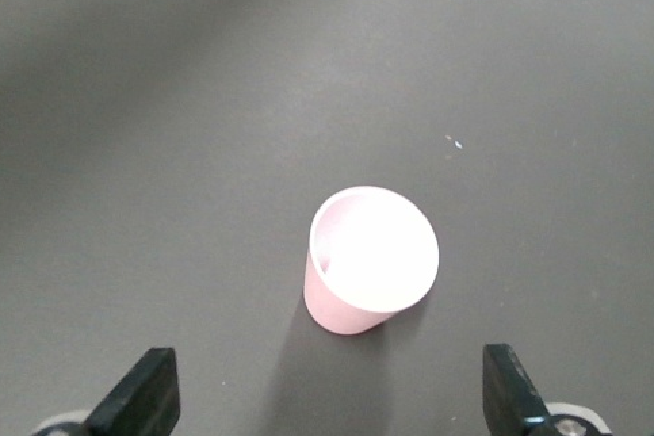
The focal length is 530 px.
How far ahead of your fingertips is the pink cup, counting only the way the gripper faces, in m? 0.18 meters
hand lined up w/ the pink cup to within 0.03 meters? Yes
